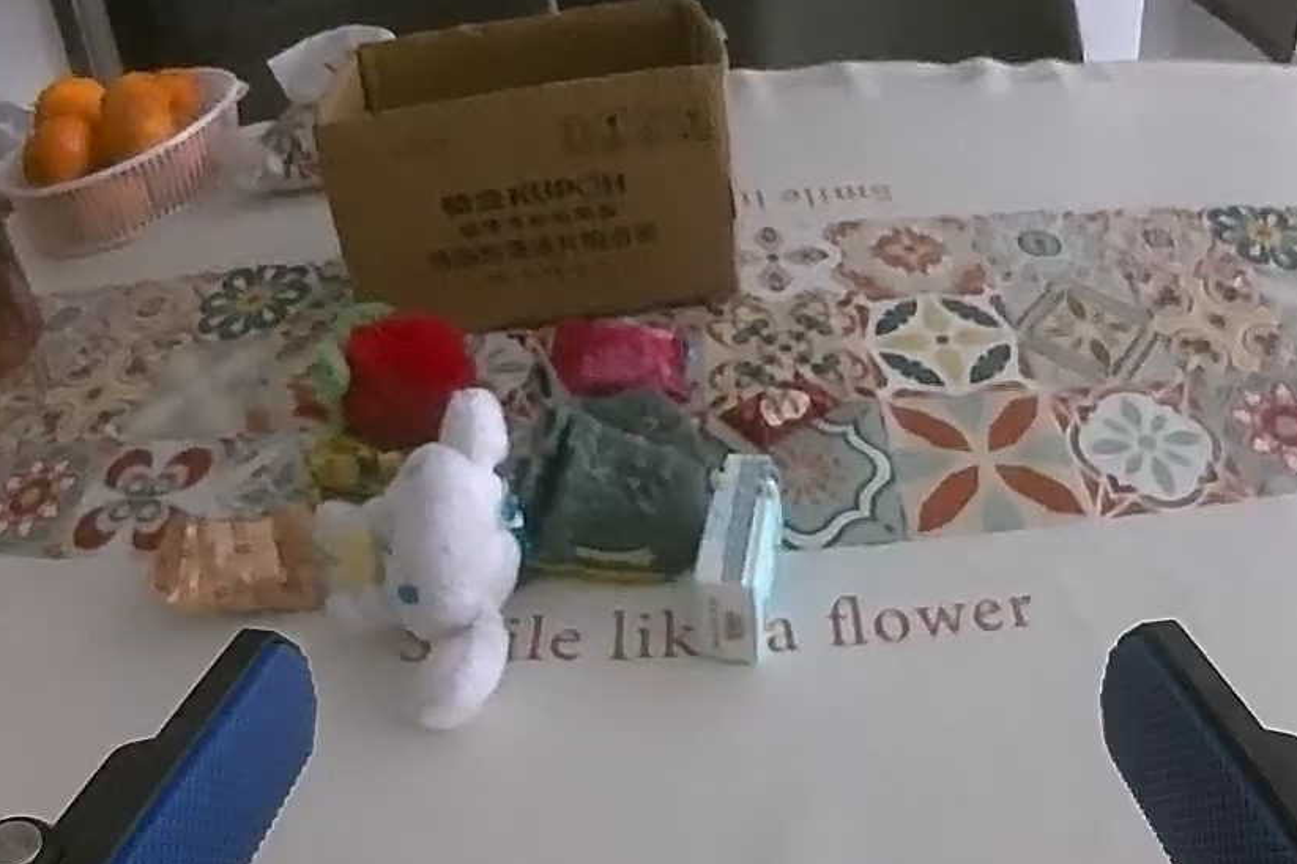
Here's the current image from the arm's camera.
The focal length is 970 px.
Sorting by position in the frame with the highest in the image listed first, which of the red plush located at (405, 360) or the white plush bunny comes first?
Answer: the red plush
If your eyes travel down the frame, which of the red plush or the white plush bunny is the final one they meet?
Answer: the white plush bunny
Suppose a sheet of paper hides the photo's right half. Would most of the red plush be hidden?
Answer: no
